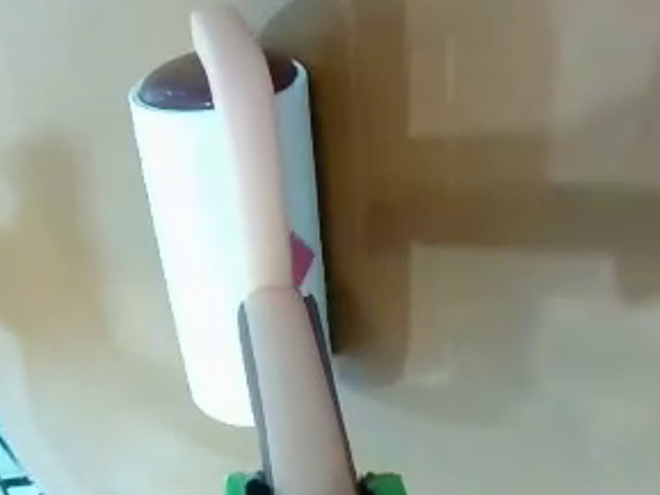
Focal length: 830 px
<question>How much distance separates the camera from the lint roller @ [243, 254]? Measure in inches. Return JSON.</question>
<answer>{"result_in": 7.1}</answer>
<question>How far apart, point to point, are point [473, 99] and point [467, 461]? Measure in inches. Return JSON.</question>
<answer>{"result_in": 4.2}</answer>
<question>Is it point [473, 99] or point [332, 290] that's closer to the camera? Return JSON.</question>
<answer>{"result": "point [473, 99]"}</answer>
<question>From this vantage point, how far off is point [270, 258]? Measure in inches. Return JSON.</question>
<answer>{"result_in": 7.0}</answer>
